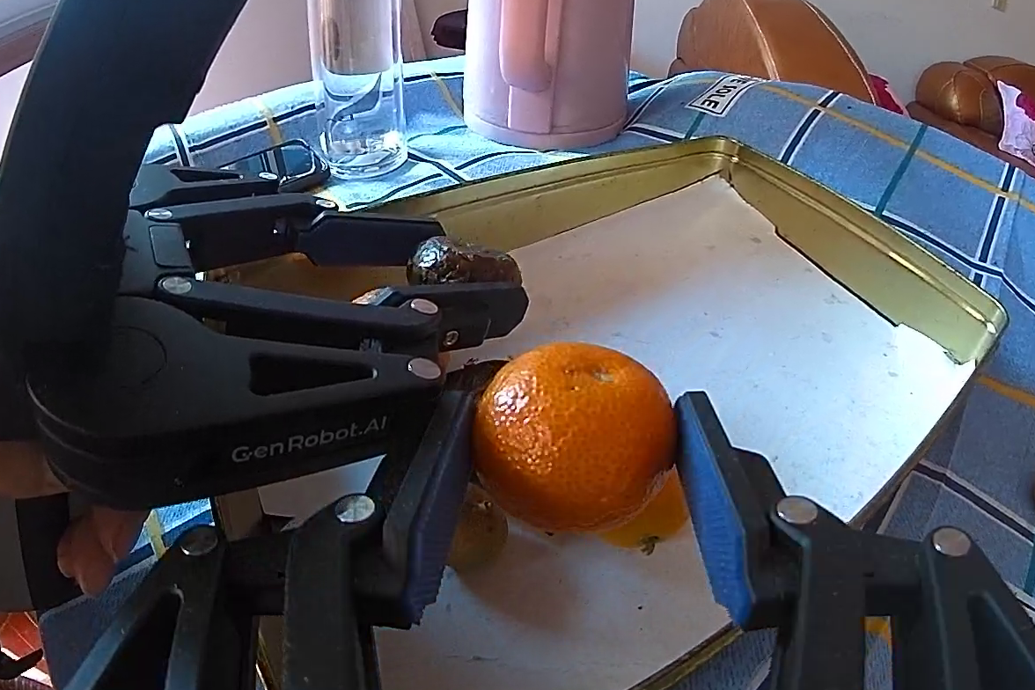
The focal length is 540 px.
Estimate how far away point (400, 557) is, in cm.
6.8
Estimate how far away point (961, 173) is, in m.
0.304
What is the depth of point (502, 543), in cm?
13.3
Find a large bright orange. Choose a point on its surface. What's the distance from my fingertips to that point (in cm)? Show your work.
Where the fingertips would meet: pixel (575, 414), depth ≈ 12.9 cm
Large bright orange: pixel (576, 428), depth ≈ 10.0 cm
Ahead = object depth - fingertip depth = 10.0 - 12.9 = -2.9 cm
Right of the fingertips ≈ 0.0 cm
Down from the fingertips ≈ -0.5 cm
Straight-line distance = √(ahead² + right² + down²) = √((-2.9)² + 0.0² + (-0.5)²) = 2.9 cm
